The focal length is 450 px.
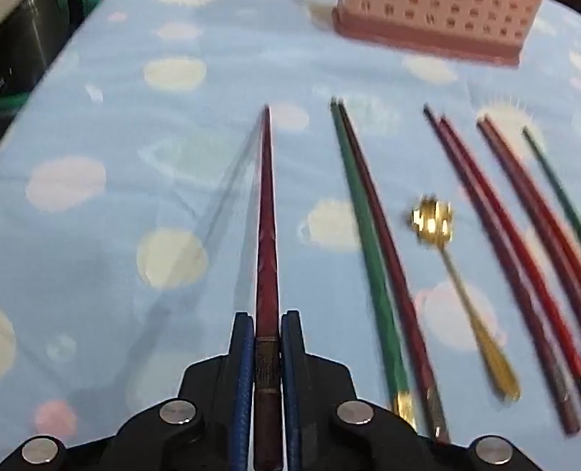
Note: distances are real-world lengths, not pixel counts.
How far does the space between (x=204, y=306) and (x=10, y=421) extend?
106 millimetres

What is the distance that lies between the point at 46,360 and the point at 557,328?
0.851 feet

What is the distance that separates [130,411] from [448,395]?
0.142 meters

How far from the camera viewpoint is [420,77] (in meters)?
0.335

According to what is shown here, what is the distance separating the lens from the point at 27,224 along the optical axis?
0.702 feet

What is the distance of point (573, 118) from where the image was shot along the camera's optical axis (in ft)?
1.110

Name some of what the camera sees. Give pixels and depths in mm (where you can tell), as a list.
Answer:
- dark red chopstick (266, 231)
- blue spotted tablecloth (134, 143): 257 mm

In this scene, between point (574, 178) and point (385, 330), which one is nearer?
point (385, 330)

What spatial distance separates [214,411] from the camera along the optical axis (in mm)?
79

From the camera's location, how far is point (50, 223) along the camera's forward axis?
0.217 meters

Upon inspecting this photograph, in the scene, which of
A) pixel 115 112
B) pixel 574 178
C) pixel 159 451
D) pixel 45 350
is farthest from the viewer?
pixel 574 178

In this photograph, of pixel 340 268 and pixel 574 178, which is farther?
pixel 574 178

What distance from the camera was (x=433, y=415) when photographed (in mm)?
183

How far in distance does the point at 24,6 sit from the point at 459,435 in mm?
659

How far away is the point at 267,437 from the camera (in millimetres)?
106

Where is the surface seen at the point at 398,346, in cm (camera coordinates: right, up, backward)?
(5.0, -5.2, -20.1)

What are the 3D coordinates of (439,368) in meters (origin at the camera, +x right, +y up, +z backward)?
(0.071, -0.064, -0.200)

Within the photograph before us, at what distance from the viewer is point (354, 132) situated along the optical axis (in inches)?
11.29
